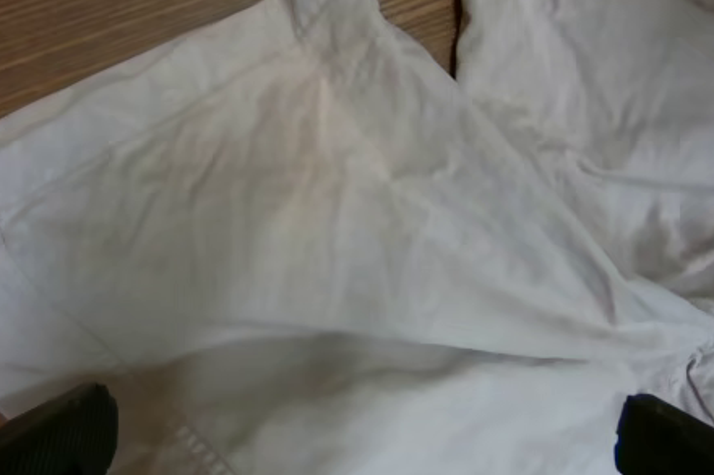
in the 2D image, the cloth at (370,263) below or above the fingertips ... above
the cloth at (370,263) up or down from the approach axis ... down
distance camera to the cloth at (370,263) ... 283 millimeters
